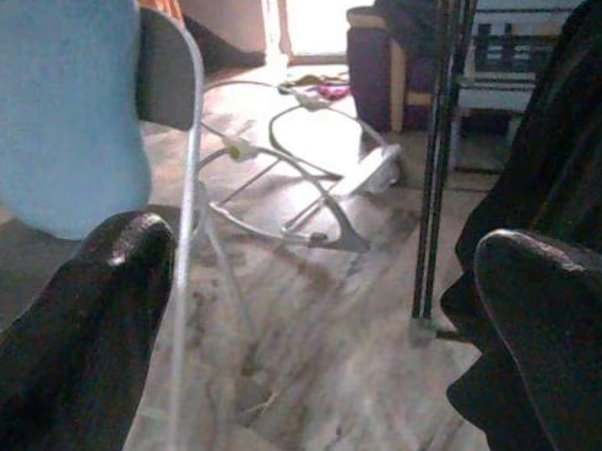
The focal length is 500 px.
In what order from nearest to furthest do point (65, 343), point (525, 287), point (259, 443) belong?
point (65, 343)
point (525, 287)
point (259, 443)

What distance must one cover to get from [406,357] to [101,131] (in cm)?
73.7

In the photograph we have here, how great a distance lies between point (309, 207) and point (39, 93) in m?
0.894

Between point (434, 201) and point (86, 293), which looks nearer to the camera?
point (86, 293)

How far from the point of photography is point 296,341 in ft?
3.634

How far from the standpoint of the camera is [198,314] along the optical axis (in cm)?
117.5

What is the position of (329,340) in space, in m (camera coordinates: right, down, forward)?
(0.062, 0.252, 1.107)

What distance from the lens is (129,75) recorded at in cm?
74.0

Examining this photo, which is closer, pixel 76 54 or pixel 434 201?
pixel 76 54

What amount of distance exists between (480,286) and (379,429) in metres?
0.910

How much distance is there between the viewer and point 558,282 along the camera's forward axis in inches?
3.10

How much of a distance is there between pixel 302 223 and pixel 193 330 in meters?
0.487

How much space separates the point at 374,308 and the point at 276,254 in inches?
12.81

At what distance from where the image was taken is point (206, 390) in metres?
1.002

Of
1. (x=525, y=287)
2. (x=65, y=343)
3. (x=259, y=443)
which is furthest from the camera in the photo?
(x=259, y=443)

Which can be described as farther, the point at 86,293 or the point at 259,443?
the point at 259,443

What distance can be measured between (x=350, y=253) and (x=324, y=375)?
40.3 centimetres

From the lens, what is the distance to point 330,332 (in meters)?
1.124

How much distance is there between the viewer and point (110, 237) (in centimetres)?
8.5

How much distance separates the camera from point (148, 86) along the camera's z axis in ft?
2.464

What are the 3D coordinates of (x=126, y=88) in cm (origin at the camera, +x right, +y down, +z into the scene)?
(-26.0, -20.5, 74.4)

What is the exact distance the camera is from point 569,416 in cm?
7.6

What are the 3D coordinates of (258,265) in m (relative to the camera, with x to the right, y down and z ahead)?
(-0.113, 0.105, 1.329)
